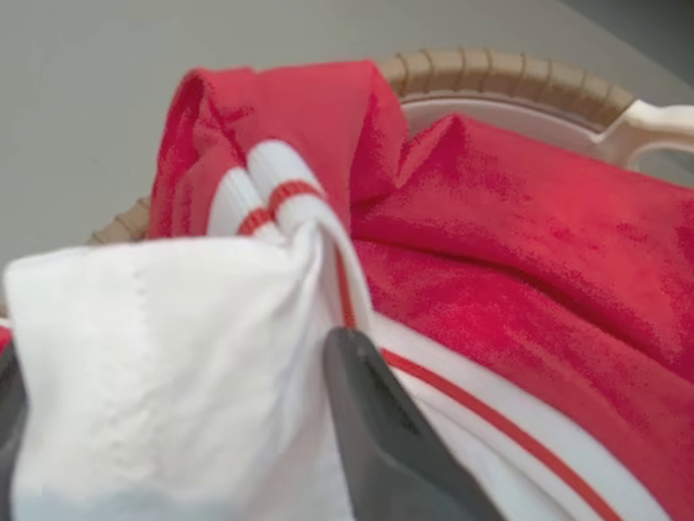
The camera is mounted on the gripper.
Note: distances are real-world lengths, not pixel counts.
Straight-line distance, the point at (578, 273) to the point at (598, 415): 1.3 inches.
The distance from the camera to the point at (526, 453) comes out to 6.6 inches.
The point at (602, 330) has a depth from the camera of 7.1 inches.
